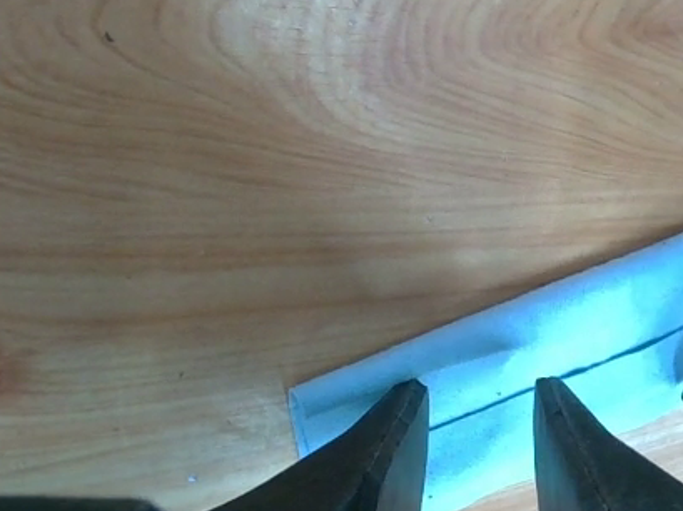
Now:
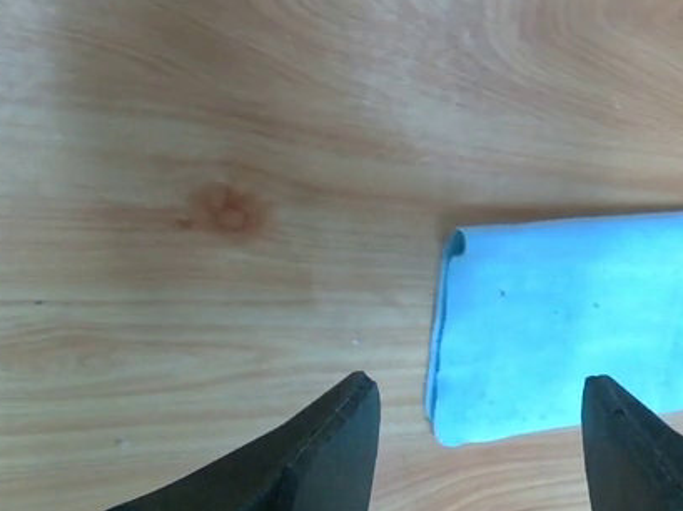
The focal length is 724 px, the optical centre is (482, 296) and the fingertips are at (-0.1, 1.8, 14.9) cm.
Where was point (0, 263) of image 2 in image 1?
out of view
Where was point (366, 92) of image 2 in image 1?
[143, 191]
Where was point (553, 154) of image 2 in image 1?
[426, 226]
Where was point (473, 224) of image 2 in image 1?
[330, 331]
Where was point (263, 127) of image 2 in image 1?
out of view
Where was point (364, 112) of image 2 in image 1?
[145, 217]
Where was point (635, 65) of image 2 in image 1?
[525, 104]
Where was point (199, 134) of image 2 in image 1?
out of view
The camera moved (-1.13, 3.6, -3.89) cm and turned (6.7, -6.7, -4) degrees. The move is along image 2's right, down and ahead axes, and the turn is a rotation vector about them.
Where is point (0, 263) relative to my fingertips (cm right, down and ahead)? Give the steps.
Match in image 1: out of view, so can't triangulate
Depth: about 13.6 cm
Right of the camera = (x - centre x) * depth / focal length = (0 - 482) * 13.6 / 724 = -9.1 cm
Down from the camera = (y - centre y) * depth / focal length = (263 - 296) * 13.6 / 724 = -0.6 cm
From the fingertips = (right, down, depth) - fingertips = (-9.1, -0.6, 13.6) - (-0.1, 1.8, 14.9) = (-9.0, -2.4, -1.3) cm
Between the fingers? no
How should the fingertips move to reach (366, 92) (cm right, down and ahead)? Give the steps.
Match in image 1: (143, 191)
Lens distortion: small
Corrected for the turn = (143, 191) rotated by (-6.7, 6.7, 4) degrees = (249, 260)
Shift in y = 260 - 92 = 168 px
Pixels from centre = 260 - 296 = -36 px
Depth = (focal length * move down - pixels from centre * move ahead) / shift = (724 * 3.6 - (-36) * (-3.89)) / 168 = (2606.4 - 140.04) / 168 = 2466.36 / 168 = 14.7 cm
Right of the camera = (x - centre x) * depth / focal length = (366 - 482) * 14.7 / 724 = -2.4 cm
Down from the camera = (y - centre y) * depth / focal length = (92 - 296) * 14.7 / 724 = -4.1 cm
From the fingertips = (right, down, depth) - fingertips = (-2.4, -4.1, 14.7) - (-0.1, 1.8, 14.9) = (-2.3, -5.9, -0.2) cm
Between the fingers? no
